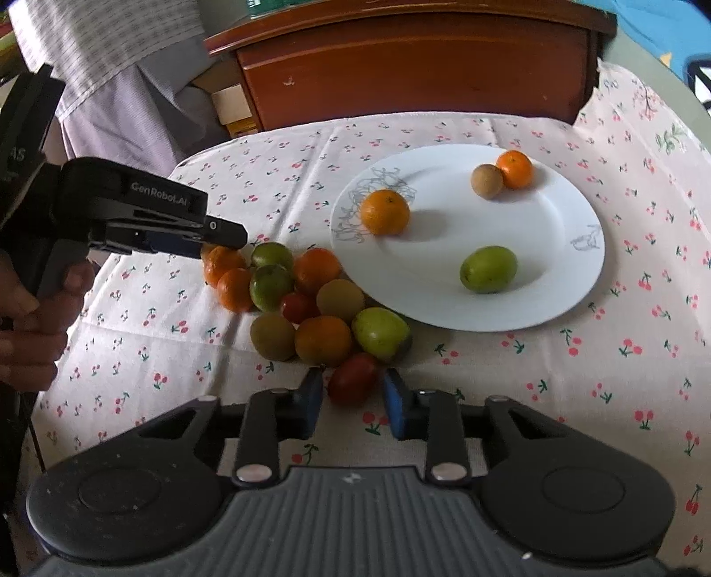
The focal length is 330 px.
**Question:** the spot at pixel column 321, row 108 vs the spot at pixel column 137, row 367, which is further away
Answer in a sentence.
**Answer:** I think the spot at pixel column 321, row 108.

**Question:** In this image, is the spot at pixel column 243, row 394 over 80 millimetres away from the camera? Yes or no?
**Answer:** yes

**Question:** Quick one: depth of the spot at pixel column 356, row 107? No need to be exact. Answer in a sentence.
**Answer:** Its depth is about 372 millimetres.

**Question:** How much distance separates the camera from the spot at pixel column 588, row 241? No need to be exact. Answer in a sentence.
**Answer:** It's about 186 millimetres away.

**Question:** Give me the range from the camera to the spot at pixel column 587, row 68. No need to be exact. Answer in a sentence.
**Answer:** It's 239 millimetres away.

